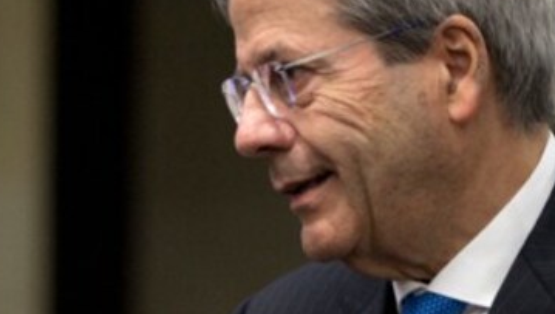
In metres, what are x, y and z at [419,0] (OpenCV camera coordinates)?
(0.19, -0.21, 7.24)

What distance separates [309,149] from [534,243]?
1.07 ft

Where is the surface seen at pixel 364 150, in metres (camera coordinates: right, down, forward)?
(0.12, -0.01, 7.26)

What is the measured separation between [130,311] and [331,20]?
7.53 metres

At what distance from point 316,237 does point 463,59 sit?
31cm

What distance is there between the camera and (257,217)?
15.0m

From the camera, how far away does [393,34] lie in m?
7.27

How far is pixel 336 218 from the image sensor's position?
7.28 metres

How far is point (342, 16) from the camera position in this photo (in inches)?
287

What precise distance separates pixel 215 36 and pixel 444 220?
764 cm

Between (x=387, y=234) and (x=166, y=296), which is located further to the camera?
(x=166, y=296)

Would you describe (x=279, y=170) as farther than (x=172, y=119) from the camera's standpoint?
No

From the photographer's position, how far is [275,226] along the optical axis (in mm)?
14965

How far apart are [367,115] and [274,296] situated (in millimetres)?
835

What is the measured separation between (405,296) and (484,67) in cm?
36

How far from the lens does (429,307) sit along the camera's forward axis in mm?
7362

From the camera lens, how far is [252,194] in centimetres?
1504

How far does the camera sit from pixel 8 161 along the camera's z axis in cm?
1387

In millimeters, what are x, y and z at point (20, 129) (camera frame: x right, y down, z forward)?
(-662, -72, 13934)

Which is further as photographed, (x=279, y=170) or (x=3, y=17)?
(x=3, y=17)

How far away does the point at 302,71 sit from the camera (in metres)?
7.31
